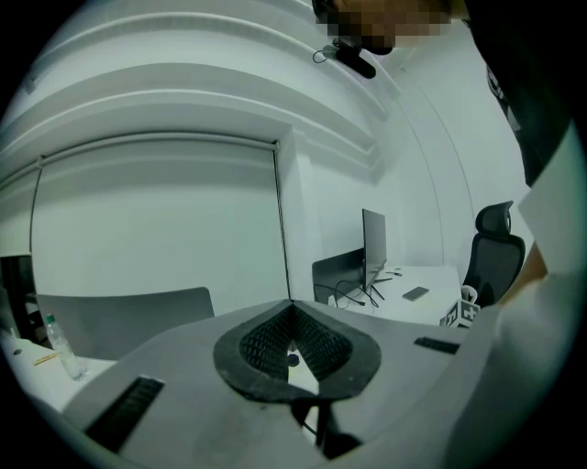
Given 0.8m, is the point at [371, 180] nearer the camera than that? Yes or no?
No.
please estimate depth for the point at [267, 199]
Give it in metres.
0.819m.
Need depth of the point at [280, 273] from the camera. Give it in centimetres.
81.9cm.
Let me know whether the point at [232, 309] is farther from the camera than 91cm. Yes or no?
No.
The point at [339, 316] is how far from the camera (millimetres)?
79mm.
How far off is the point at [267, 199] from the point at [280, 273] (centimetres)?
46.0cm.
